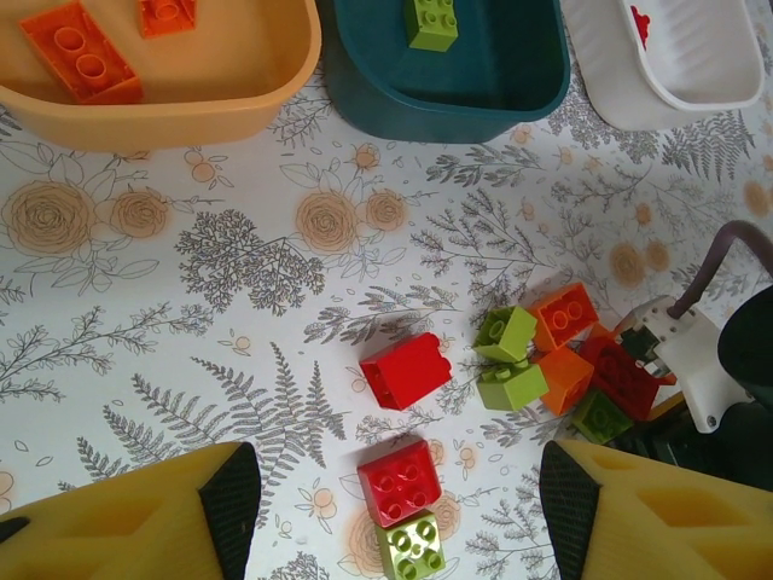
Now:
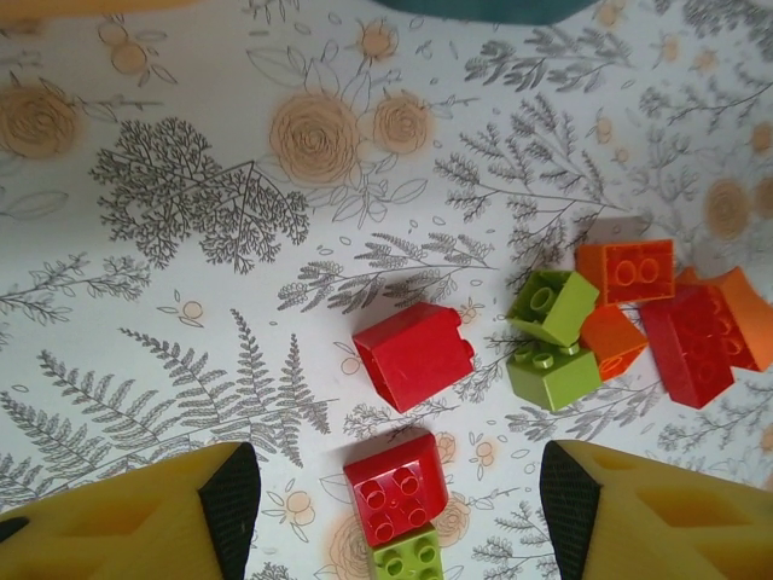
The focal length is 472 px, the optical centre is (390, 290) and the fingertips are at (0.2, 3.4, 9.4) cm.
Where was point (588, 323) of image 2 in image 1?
[534, 347]
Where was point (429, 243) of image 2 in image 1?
[410, 292]
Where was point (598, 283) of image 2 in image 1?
[536, 314]
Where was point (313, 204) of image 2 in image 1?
[327, 266]
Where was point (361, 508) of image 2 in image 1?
[374, 499]
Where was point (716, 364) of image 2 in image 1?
[643, 381]
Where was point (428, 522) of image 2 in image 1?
[427, 508]
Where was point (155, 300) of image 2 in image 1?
[216, 335]
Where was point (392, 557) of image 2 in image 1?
[401, 536]
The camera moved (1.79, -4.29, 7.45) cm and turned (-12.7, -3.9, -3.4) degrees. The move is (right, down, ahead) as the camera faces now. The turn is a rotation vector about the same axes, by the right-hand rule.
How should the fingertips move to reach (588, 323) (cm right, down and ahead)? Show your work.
Match in image 1: (534, 347)
Lens distortion: small
Corrected for the turn = (534, 347) rotated by (12.7, 3.9, 3.4) degrees = (569, 252)
Shift in y = 252 - 323 = -71 px
Pixels from centre = 252 - 290 = -38 px
Depth = (focal length × move down - pixels from centre × move ahead) / shift = (472 × (-4.29) - (-38) × 7.45) / (-71) = (-2024.88 - (-283.1)) / (-71) = -1741.78 / (-71) = 24.5 cm
Right of the camera = (x - centre x) × depth / focal length = (588 - 390) × 24.5 / 472 = 10.3 cm
Down from the camera = (y - centre y) × depth / focal length = (323 - 290) × 24.5 / 472 = 1.7 cm
Offset = (right, down, depth) - fingertips = (10.3, 1.7, 24.5) - (0.2, 3.4, 9.4) = (10.1, -1.7, 15.1) cm
Between the fingers? no
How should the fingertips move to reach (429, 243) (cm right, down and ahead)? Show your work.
Match in image 1: (410, 292)
Lens distortion: small
Corrected for the turn = (410, 292) rotated by (12.7, 3.9, 3.4) degrees = (446, 188)
Shift in y = 188 - 243 = -55 px
Pixels from centre = 188 - 290 = -102 px
Depth = (focal length × move down - pixels from centre × move ahead) / shift = (472 × (-4.29) - (-102) × 7.45) / (-55) = (-2024.88 - (-759.9)) / (-55) = -1264.98 / (-55) = 23.0 cm
Right of the camera = (x - centre x) × depth / focal length = (429 - 390) × 23.0 / 472 = 1.9 cm
Down from the camera = (y - centre y) × depth / focal length = (243 - 290) × 23.0 / 472 = -2.3 cm
Offset = (right, down, depth) - fingertips = (1.9, -2.3, 23.0) - (0.2, 3.4, 9.4) = (1.7, -5.7, 13.6) cm
Between the fingers? no
